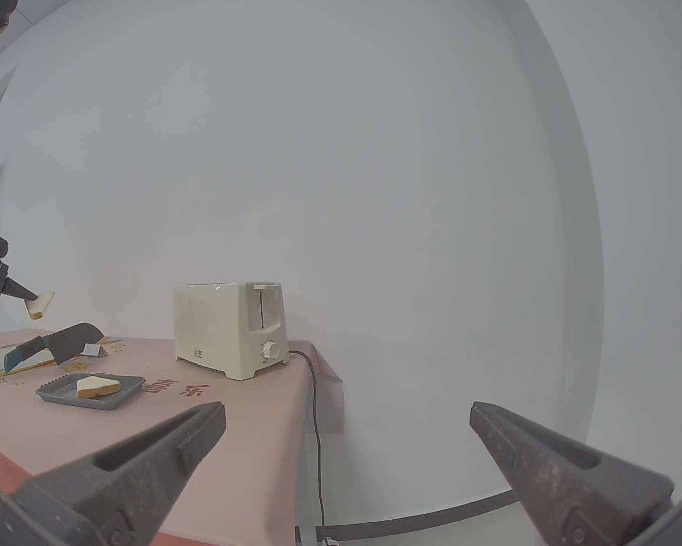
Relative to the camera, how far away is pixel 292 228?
718 millimetres

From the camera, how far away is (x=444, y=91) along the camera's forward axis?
766 millimetres

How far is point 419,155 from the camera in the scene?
748mm

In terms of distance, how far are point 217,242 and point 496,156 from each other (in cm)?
93.6

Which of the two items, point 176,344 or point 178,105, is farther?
point 178,105

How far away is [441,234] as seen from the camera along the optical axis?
0.742 metres

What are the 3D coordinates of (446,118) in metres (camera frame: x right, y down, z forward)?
(0.348, -0.518, 0.761)

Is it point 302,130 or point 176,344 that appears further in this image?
point 302,130

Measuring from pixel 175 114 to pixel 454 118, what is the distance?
0.938m

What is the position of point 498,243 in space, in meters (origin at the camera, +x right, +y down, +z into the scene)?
(0.500, -0.095, 0.753)

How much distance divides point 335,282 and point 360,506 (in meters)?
0.771

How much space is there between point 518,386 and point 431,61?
3.927 ft

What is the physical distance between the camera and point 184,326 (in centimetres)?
46.7

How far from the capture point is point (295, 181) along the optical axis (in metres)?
0.724

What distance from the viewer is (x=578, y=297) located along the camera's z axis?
761 millimetres

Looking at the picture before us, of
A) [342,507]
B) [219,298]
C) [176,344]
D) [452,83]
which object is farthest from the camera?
[452,83]

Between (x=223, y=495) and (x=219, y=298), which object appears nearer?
(x=223, y=495)

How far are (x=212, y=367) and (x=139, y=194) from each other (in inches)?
25.98

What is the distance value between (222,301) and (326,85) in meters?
0.746

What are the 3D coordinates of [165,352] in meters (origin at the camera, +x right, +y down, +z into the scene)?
(-0.423, 0.189, 0.544)

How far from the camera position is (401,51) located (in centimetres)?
76.5

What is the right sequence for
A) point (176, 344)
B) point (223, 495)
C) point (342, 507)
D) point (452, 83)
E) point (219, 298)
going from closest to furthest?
point (223, 495), point (219, 298), point (176, 344), point (342, 507), point (452, 83)

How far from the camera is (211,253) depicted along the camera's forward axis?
70.5 centimetres
